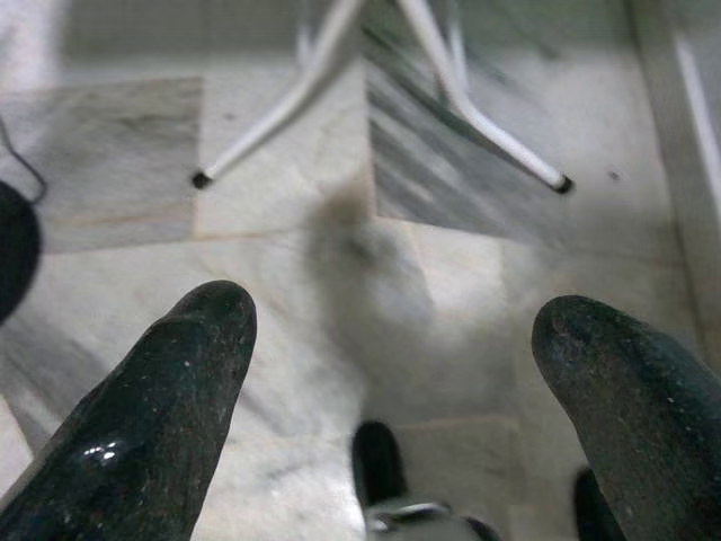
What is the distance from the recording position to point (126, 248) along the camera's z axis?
2.323 feet

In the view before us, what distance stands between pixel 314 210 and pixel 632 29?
676mm

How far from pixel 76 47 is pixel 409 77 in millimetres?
627

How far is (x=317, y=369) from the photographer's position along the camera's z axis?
0.667 metres

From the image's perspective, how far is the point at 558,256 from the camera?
28.73 inches

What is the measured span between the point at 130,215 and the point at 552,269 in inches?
26.73

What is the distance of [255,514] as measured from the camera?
0.616m

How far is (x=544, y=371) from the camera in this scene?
98 millimetres

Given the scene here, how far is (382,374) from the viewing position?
66.8cm

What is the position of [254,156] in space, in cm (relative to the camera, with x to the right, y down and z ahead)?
(-18.5, -18.8, 74.7)

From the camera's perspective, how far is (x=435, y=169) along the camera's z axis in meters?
0.751

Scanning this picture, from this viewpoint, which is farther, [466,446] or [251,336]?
[466,446]

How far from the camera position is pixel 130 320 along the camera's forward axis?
0.677 metres

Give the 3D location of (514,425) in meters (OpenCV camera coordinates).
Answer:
(0.213, 0.224, 0.658)

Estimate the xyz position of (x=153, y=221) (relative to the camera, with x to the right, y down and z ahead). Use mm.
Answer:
(-338, -78, 721)

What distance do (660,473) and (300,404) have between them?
0.628 metres

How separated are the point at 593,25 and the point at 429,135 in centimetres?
40.3

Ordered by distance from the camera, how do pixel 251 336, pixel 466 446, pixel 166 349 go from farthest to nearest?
pixel 466 446
pixel 251 336
pixel 166 349

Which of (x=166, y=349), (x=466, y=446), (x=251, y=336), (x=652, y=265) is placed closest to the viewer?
(x=166, y=349)

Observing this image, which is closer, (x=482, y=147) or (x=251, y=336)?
(x=251, y=336)

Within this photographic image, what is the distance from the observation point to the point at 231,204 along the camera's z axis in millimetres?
725

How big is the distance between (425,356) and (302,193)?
319 mm

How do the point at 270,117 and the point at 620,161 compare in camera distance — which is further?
the point at 620,161
